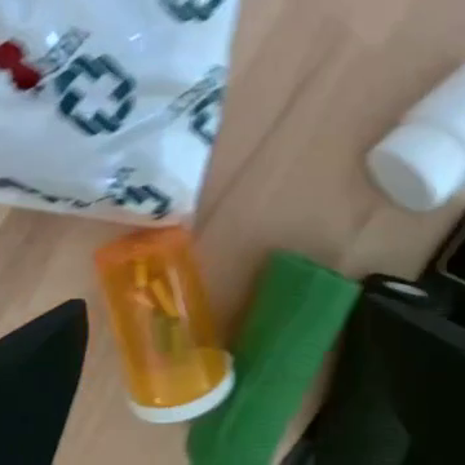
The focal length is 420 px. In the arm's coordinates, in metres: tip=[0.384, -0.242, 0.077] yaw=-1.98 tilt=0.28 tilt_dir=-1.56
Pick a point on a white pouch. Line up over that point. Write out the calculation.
White pouch: pixel (44, 105)
Going straight down, the gripper lands at: (171, 252)
Error right in the image: about -0.042 m
Error up in the image: about 0.054 m
Image right, in the arm's axes = (cos(yaw), sin(yaw)) = (cos(-1.98), sin(-1.98)) = (-0.398, -0.917)
Image up, in the arm's axes = (-sin(yaw), cos(yaw)) = (0.917, -0.398)
Move = error right * image right + error up * image up = -0.042 * (-0.398, -0.917) + 0.054 * (0.917, -0.398) = (0.066, 0.017) m
Target = tip + move = (0.384, -0.242) + (0.066, 0.017) = (0.450, -0.225) m
Length of the move = sqrt(0.066^2 + 0.017^2) = 0.068 m
Already lined up (within 0.02 m)? 0.068 >= 0.02, so no
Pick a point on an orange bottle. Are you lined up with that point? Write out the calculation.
Orange bottle: pixel (160, 327)
Going straight down, the gripper lands at: (171, 252)
Error right in the image: about -0.007 m
Error up in the image: about -0.027 m
Image right, in the arm's axes = (cos(yaw), sin(yaw)) = (cos(-1.98), sin(-1.98)) = (-0.398, -0.917)
Image up, in the arm's axes = (-sin(yaw), cos(yaw)) = (0.917, -0.398)
Move = error right * image right + error up * image up = -0.007 * (-0.398, -0.917) + (-0.027) * (0.917, -0.398) = (-0.022, 0.017) m
Target = tip + move = (0.384, -0.242) + (-0.022, 0.017) = (0.362, -0.225) m
Length of the move = sqrt((-0.022)^2 + 0.017^2) = 0.028 m
Lined up (within 0.02 m)? 0.028 >= 0.02, so no
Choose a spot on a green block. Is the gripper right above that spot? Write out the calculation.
Green block: pixel (274, 355)
Going straight down, the gripper lands at: (171, 252)
Error right in the image: about 0.041 m
Error up in the image: about -0.045 m
Image right, in the arm's axes = (cos(yaw), sin(yaw)) = (cos(-1.98), sin(-1.98)) = (-0.398, -0.917)
Image up, in the arm's axes = (-sin(yaw), cos(yaw)) = (0.917, -0.398)
Move = error right * image right + error up * image up = 0.041 * (-0.398, -0.917) + (-0.045) * (0.917, -0.398) = (-0.058, -0.020) m
Target = tip + move = (0.384, -0.242) + (-0.058, -0.020) = (0.326, -0.262) m
Length of the move = sqrt((-0.058)^2 + (-0.020)^2) = 0.061 m
Lined up (within 0.02 m)? 0.061 >= 0.02, so no
